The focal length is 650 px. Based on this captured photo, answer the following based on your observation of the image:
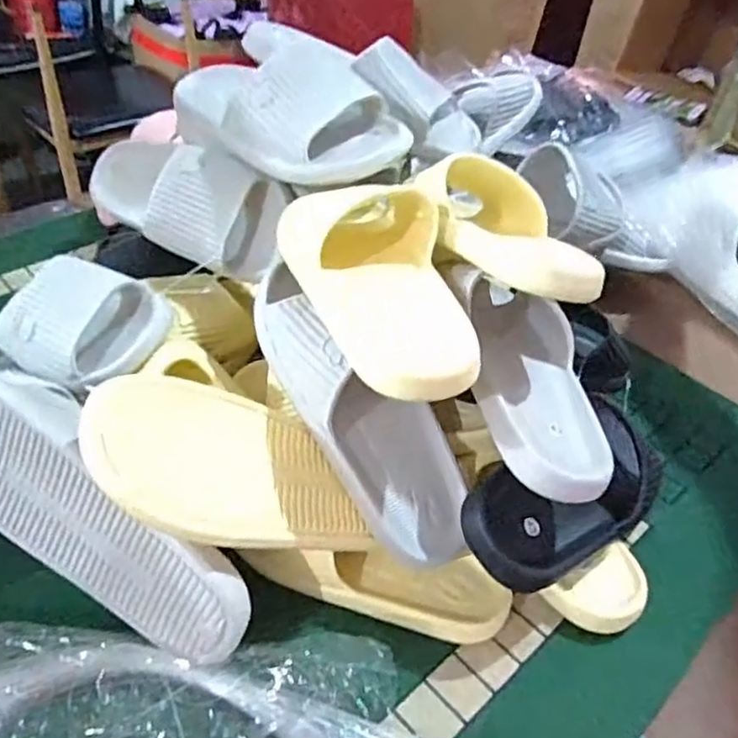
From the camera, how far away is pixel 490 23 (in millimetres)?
2556

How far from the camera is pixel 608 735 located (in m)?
0.444

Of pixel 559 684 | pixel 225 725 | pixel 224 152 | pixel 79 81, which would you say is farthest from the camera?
pixel 79 81

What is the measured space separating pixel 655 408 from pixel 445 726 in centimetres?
39.7

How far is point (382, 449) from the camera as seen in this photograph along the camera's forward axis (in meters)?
0.480

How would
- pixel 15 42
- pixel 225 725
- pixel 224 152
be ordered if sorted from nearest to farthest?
pixel 225 725 < pixel 224 152 < pixel 15 42

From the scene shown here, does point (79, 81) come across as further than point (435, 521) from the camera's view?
Yes

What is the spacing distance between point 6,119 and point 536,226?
208.5 cm

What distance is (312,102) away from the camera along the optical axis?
0.577 meters

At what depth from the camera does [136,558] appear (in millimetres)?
432

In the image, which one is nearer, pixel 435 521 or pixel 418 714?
pixel 418 714

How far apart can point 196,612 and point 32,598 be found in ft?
0.453

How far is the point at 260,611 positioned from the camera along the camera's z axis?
1.533 feet

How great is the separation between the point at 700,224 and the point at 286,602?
0.727 m

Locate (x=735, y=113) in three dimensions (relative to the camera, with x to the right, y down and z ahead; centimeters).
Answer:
(62.3, -43.4, 114.2)

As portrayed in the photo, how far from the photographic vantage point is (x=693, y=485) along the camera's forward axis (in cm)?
60.2

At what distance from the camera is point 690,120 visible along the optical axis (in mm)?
1316

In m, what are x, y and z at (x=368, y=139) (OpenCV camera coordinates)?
(-0.001, -0.196, 0.569)

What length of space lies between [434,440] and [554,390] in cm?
9.6

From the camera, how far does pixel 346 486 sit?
1.547 ft

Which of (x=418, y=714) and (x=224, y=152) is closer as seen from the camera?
(x=418, y=714)

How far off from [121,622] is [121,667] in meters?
0.032

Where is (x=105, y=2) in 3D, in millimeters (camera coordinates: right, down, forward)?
(-885, -1229, 2242)
